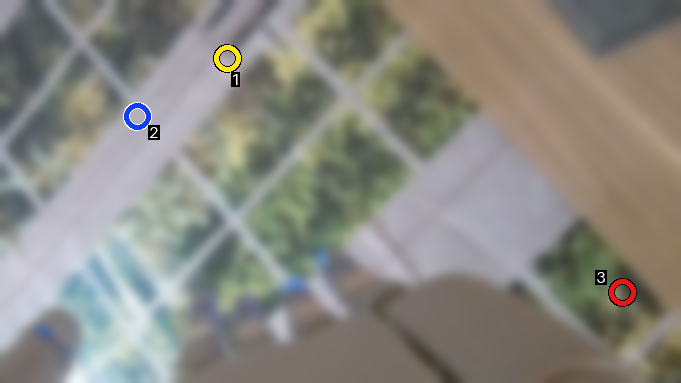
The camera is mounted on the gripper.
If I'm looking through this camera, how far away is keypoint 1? Around 550 mm
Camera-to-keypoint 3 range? Around 520 mm
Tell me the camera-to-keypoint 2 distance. Around 547 mm
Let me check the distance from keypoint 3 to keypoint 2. Around 604 mm
